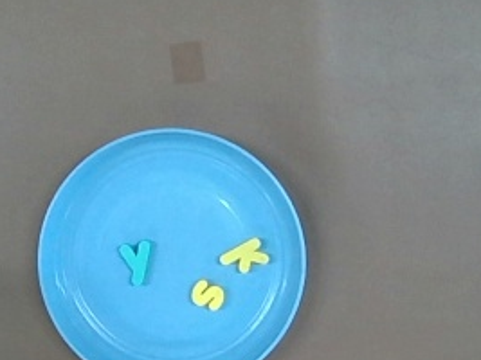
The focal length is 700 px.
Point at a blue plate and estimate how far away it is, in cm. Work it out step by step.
Location: (150, 294)
Edges: (38, 261), (305, 261)
Apparent size = 305 − 38 = 267 px
Real size ≈ 19.6 cm
Depth = focal length × real size ÷ apparent size = 700 × 19.6 ÷ 267 = 51.4 cm
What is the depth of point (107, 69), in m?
0.520
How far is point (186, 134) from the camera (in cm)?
50.2
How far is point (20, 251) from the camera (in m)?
0.536
